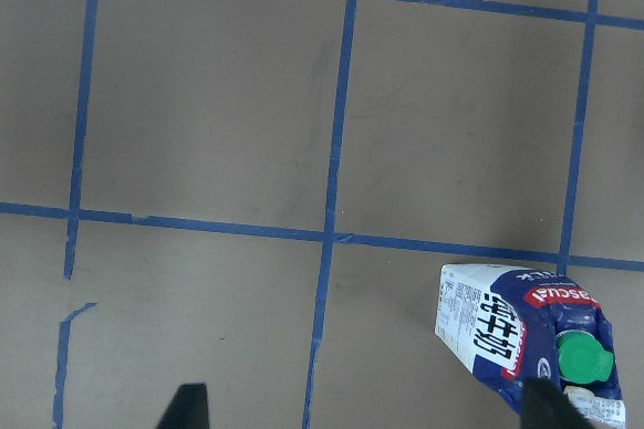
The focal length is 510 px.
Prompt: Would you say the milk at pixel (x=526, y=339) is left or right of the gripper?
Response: Right

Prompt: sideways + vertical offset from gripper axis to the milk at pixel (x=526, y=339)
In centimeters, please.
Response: 12.9 centimeters to the right; 5.4 centimeters down

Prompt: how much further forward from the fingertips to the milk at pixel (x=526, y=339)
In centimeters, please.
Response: 19.4 centimeters

